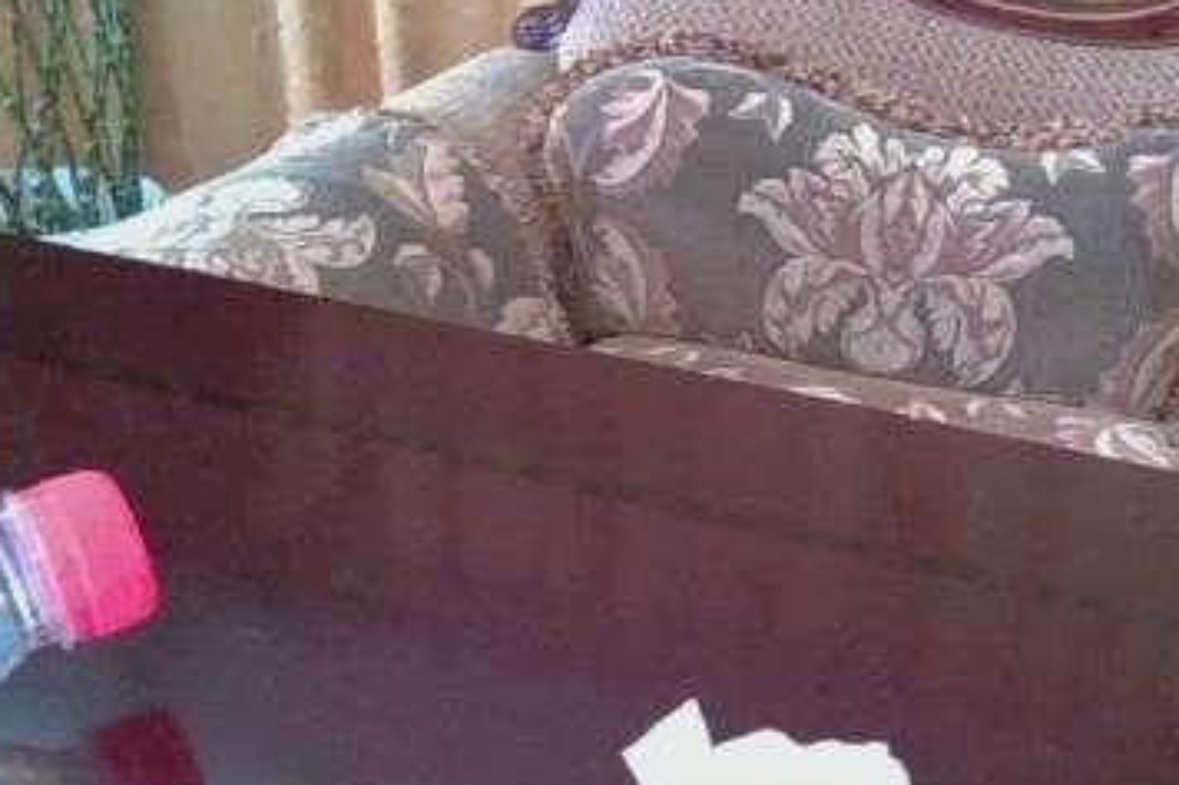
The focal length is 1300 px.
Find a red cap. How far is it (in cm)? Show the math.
Location: (94, 577)
Opposite edges: (61, 478), (111, 633)
Apparent size = √((111 − 61)² + (633 − 478)²) = 163 px
Real size ≈ 3.2 cm
Depth = focal length × real size / apparent size = 1300 × 3.2 / 163 = 25.5 cm
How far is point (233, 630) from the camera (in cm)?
28.8
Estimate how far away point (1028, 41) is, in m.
1.364
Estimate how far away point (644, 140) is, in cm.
128.4
